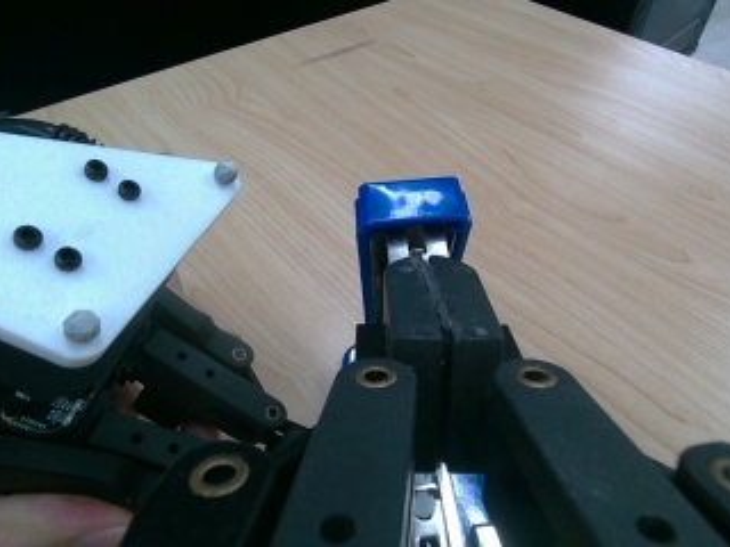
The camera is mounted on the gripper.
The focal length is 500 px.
Camera distance of pixel 532,90?
=> 40.2 cm
For this image, determine the depth of pixel 327,288.
=> 26.6 cm
Could you estimate how far pixel 425,149 is from the camera?
=> 35.0 cm
Report the depth value at pixel 94,192.
=> 9.9 cm
Which is the more faraway one, pixel 726,343 or pixel 265,422?
=> pixel 726,343
Pixel 660,441 is how far from pixel 327,288?
=> 16.9 cm
Estimate how far from the lens pixel 660,441 is.
=> 20.0 cm
Distance, pixel 425,149 to pixel 726,343?
=> 21.6 cm
